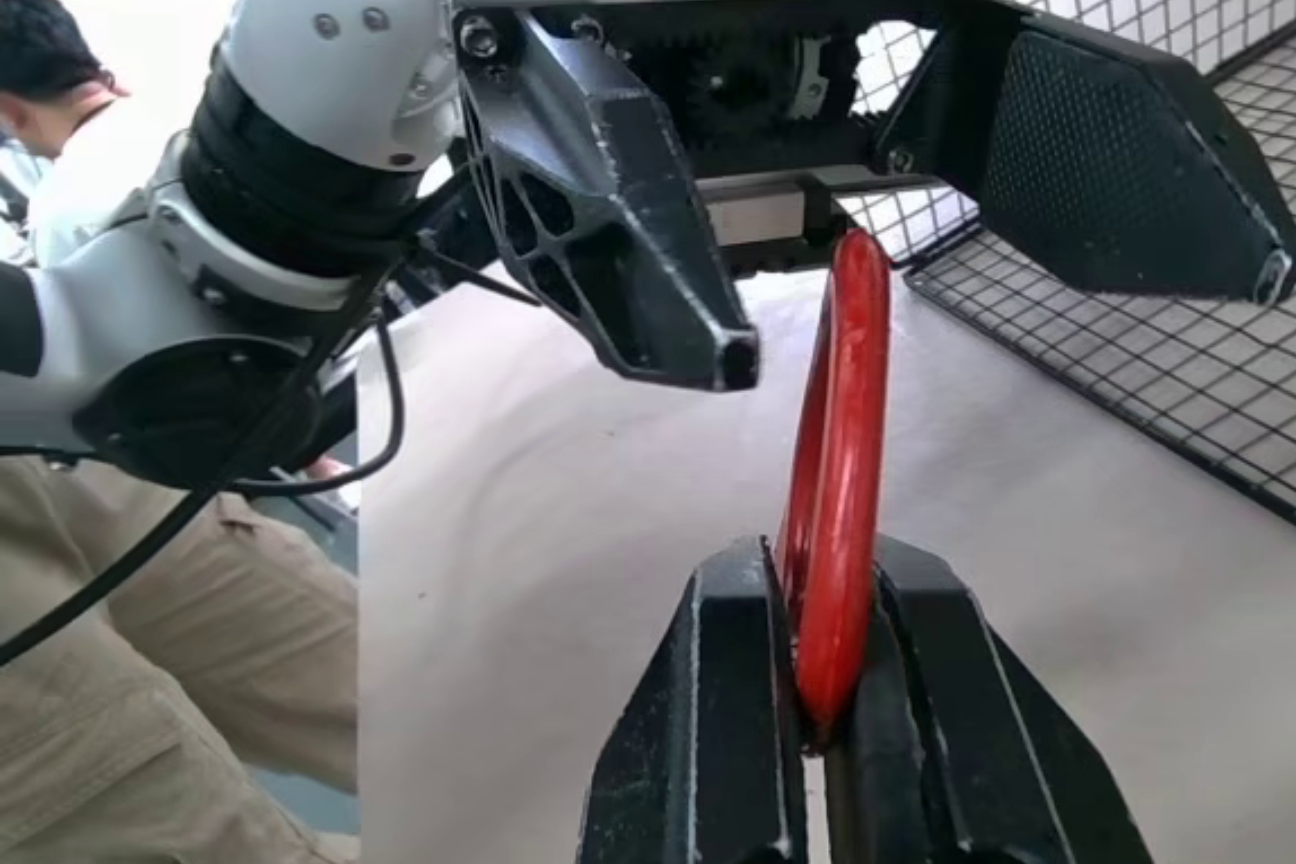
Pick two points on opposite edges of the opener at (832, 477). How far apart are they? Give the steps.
Actual size ≈ 4.1 cm
Edge pixels: (810, 719), (855, 230)
Size in the image = √((855 - 810)² + (719 - 230)²) = 491 px
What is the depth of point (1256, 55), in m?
0.333
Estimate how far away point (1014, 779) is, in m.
0.061
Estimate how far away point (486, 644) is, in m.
0.304
